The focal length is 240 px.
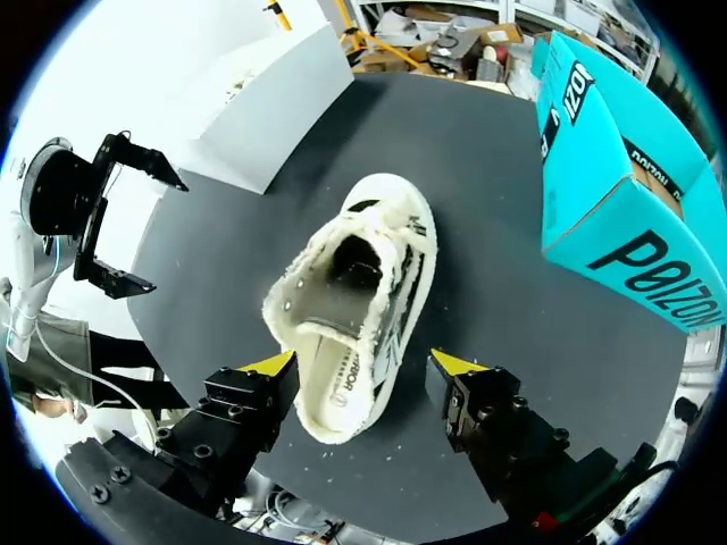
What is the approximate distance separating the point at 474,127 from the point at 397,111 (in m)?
0.118

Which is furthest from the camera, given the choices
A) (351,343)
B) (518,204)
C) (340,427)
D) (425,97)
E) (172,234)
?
(172,234)

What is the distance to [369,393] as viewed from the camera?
154mm

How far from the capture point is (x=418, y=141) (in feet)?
0.921

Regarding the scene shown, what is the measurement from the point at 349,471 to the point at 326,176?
0.364 meters

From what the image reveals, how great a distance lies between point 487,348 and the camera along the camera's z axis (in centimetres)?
20.1

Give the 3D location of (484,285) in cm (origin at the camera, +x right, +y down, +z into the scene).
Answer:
(11.9, 1.6, 21.7)

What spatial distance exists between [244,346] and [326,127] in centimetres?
34.0

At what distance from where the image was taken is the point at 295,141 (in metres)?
0.328

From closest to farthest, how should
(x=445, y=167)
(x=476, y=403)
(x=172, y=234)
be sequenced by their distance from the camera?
(x=476, y=403) < (x=445, y=167) < (x=172, y=234)

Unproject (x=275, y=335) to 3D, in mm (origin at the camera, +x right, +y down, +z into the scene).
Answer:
(-64, 47, 160)

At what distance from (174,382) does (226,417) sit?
0.400 metres

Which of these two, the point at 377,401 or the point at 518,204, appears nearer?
the point at 377,401

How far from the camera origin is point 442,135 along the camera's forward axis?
0.275 metres

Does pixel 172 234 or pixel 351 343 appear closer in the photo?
pixel 351 343

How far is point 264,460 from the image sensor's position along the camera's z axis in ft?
0.718

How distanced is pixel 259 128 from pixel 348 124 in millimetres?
135

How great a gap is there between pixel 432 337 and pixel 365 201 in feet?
0.464

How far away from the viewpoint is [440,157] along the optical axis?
0.874 ft

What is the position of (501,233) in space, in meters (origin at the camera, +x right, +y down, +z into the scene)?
(0.146, -0.038, 0.225)

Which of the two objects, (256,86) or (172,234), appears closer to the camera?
(256,86)

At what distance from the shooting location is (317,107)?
325 mm

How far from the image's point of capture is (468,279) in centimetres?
22.3
